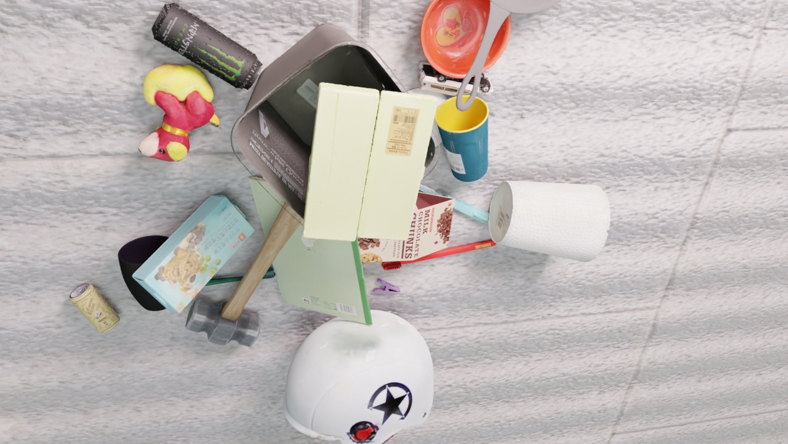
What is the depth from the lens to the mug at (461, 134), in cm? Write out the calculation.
Edges: (456, 97), (455, 178)
Real size parallel to the image plane: about 12.3 cm
Apparent size = sqrt((456 - 455)^2 + (178 - 97)^2) = 81 px
Focal length: about 560 px
Distance = focal length * real size / apparent size = 560 * 12.3 / 81 = 85.0 cm
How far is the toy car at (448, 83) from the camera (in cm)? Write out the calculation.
Edges: (419, 75), (492, 90)
Real size parallel to the image plane: about 11.1 cm
Apparent size = sqrt((492 - 419)^2 + (90 - 75)^2) = 75 px
Distance = focal length * real size / apparent size = 560 * 11.1 / 75 = 82.9 cm
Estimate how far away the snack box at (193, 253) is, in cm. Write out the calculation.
Edges: (239, 210), (153, 297)
Real size parallel to the image plane: about 18.3 cm
Apparent size = sqrt((239 - 153)^2 + (297 - 210)^2) = 122 px
Distance = focal length * real size / apparent size = 560 * 18.3 / 122 = 84.0 cm
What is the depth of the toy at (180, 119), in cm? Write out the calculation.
Edges: (178, 64), (178, 161)
Real size parallel to the image plane: about 13.4 cm
Apparent size = 161 - 64 = 97 px
Distance = focal length * real size / apparent size = 560 * 13.4 / 97 = 77.4 cm
